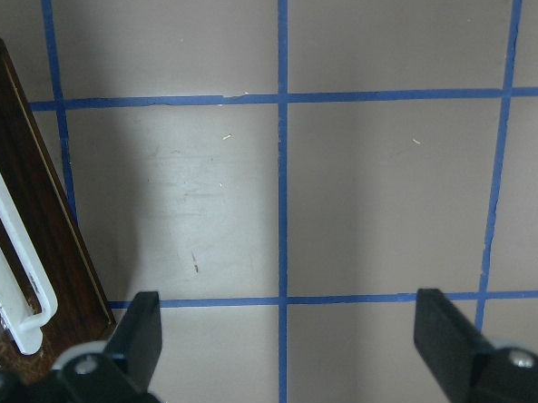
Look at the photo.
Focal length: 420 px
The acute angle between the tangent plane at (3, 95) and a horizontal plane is 89 degrees.
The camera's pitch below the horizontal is 75 degrees.
